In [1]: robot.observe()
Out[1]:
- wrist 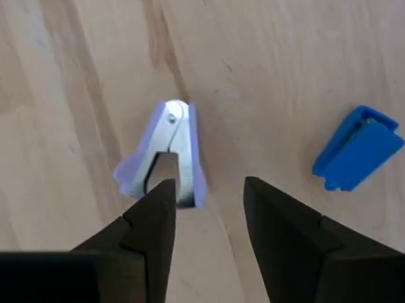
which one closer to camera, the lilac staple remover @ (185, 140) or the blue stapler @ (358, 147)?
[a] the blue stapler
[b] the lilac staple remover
a

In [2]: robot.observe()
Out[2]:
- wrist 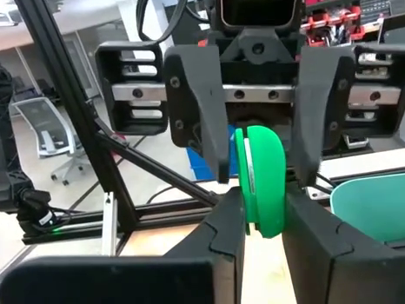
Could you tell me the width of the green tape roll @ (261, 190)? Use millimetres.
15 millimetres.

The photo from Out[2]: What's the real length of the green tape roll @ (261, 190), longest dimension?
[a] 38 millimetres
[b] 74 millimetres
a

